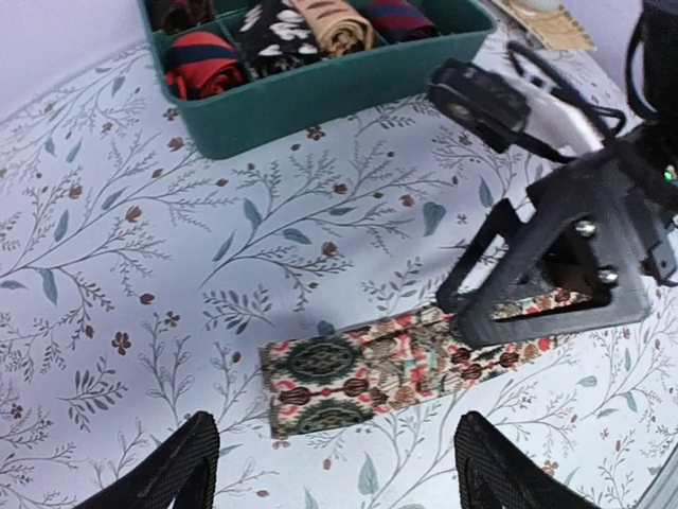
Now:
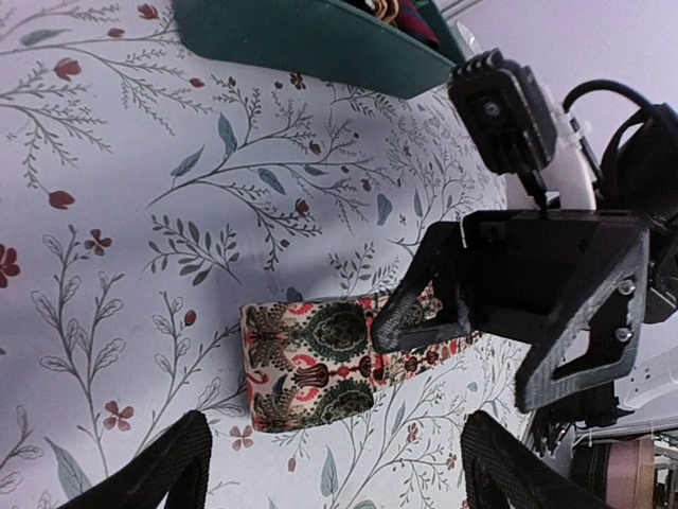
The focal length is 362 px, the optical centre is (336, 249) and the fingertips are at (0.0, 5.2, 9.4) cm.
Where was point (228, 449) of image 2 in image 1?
[269, 447]
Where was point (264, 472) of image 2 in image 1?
[300, 468]
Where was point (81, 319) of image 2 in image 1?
[167, 366]
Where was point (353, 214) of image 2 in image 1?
[391, 236]
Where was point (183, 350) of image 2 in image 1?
[233, 379]
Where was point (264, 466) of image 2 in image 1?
[300, 463]
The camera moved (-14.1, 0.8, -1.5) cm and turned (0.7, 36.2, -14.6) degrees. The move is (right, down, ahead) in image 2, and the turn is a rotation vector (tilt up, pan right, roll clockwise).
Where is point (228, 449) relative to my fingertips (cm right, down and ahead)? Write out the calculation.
In image 1: (269, 447)
Lens distortion: significant, but it mostly cancels in the depth
Corrected for the turn = (269, 447) rotated by (-0.7, -36.2, 14.6) degrees = (-140, 482)
Shift in x = -140 - 228 = -368 px
Pixels from centre = -140 - 336 = -476 px
Depth = (focal length × move right - pixels from centre × move ahead) / shift = (362 × (-14.1) - (-476) × (-1.5)) / (-368) = (-5104.2 - 714) / (-368) = -5818.2 / (-368) = 15.8 cm
Right of the camera ≈ -5.4 cm
Down from the camera ≈ 10.1 cm
Offset = (right, down, depth) - fingertips = (-5.4, 10.1, 15.8) - (0.0, 5.2, 9.4) = (-5.4, 4.9, 6.4) cm
Would the fingertips close on that exact spot? no
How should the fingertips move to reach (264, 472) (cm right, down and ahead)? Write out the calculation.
In image 1: (300, 468)
Lens distortion: significant, but it mostly cancels in the depth
Corrected for the turn = (300, 468) rotated by (-0.7, -36.2, 14.6) degrees = (-81, 507)
Shift in x = -81 - 264 = -345 px
Pixels from centre = -81 - 336 = -417 px
Depth = (focal length × move right - pixels from centre × move ahead) / shift = (362 × (-14.1) - (-417) × (-1.5)) / (-345) = (-5104.2 - 625.5) / (-345) = -5729.7 / (-345) = 16.6 cm
Right of the camera ≈ -3.8 cm
Down from the camera ≈ 11.9 cm
Offset = (right, down, depth) - fingertips = (-3.8, 11.9, 16.6) - (0.0, 5.2, 9.4) = (-3.8, 6.7, 7.2) cm
Would the fingertips close on that exact spot? no
